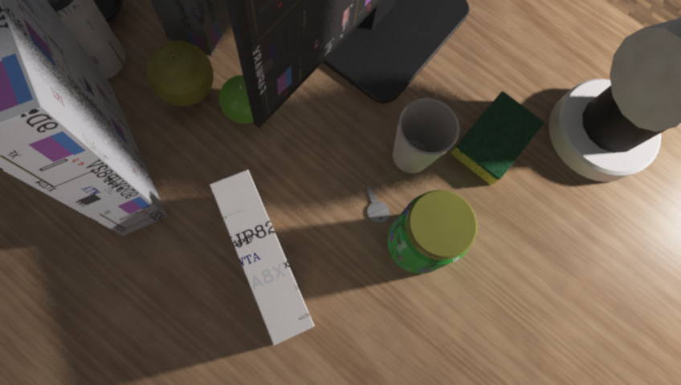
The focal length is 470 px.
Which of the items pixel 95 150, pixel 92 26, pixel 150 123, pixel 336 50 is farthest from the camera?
pixel 336 50

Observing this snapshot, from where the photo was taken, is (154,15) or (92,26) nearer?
(92,26)

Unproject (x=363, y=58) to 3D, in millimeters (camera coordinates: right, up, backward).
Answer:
(32, 185, -648)

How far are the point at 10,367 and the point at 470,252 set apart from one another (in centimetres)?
54.4

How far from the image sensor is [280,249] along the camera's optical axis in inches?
19.08

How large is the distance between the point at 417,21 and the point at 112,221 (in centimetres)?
48.2

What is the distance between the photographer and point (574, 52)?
69.1cm

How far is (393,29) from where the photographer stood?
666 millimetres

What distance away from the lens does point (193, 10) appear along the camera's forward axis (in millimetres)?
555

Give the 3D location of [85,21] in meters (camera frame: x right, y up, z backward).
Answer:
(-0.283, 0.190, -0.520)

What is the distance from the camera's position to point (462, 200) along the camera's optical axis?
0.492 m

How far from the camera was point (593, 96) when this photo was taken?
63.1cm

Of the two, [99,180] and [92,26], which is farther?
[92,26]

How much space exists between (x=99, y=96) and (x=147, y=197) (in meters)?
0.120

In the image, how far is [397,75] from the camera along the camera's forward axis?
645 mm

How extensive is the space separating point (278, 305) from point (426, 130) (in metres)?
0.288

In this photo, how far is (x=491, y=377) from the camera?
1.806 ft
